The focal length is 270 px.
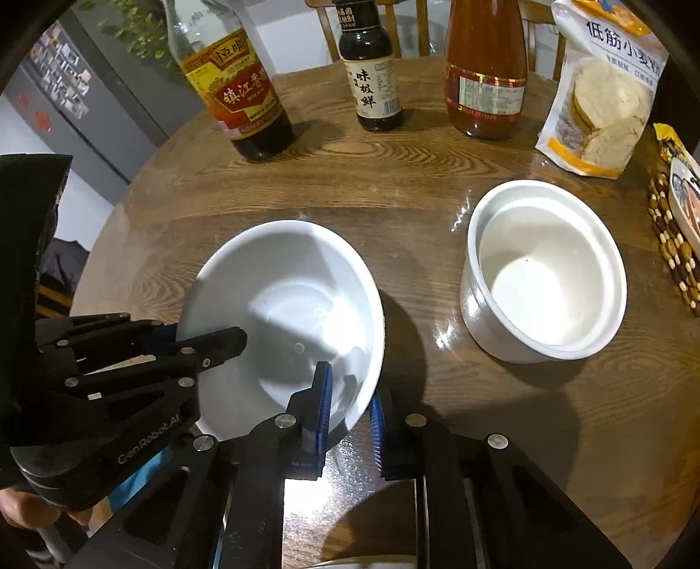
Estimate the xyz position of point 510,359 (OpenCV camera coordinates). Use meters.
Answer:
(0.083, 0.030, 0.117)

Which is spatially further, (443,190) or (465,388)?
(443,190)

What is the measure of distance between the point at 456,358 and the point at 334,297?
3.00 inches

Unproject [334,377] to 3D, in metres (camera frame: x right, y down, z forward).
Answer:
(-0.008, 0.043, 0.146)

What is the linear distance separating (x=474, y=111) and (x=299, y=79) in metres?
0.297

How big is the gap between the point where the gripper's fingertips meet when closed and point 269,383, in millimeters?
56

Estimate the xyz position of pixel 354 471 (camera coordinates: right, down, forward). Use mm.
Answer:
(4, 94, 127)

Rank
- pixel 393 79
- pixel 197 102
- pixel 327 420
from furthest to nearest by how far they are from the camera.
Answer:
pixel 197 102 > pixel 393 79 > pixel 327 420

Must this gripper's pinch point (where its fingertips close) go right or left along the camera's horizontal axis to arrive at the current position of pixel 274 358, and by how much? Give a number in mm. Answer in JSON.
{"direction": "left", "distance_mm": 46}

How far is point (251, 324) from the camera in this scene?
0.528 ft

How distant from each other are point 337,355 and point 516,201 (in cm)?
12.4

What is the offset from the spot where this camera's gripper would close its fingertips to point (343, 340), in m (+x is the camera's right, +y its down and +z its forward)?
(-0.004, -0.014, 0.019)

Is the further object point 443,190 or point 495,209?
point 443,190

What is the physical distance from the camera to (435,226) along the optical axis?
0.169 meters

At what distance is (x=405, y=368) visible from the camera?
142 millimetres

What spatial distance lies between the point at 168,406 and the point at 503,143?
0.955 feet

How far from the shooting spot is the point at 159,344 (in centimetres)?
11.7

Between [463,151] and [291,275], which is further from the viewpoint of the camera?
[463,151]

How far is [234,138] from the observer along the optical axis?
0.670ft

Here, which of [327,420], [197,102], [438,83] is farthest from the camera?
[197,102]

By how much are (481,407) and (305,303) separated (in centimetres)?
11.7

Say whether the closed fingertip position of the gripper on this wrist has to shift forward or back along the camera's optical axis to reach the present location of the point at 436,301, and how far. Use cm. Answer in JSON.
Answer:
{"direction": "forward", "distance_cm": 2.2}

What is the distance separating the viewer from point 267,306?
0.530ft

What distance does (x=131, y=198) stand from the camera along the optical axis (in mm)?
308

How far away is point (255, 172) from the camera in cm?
23.3

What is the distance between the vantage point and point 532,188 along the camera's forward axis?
98 millimetres

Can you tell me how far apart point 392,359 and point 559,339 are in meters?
0.098
